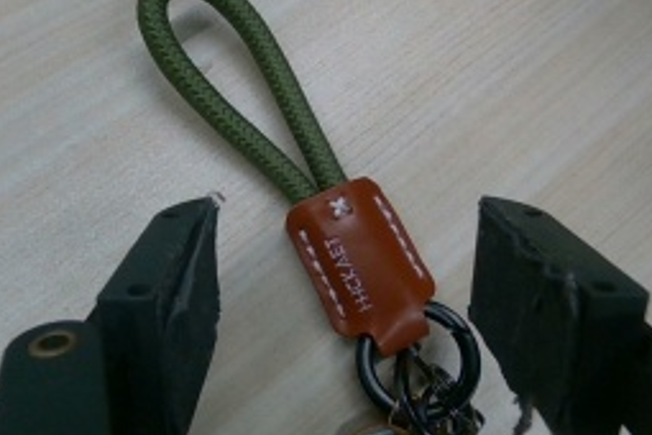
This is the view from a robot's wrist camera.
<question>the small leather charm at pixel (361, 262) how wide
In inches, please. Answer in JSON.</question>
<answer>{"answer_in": 0.9}</answer>
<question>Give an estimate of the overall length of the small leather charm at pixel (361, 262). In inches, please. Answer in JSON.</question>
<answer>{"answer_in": 1.5}</answer>
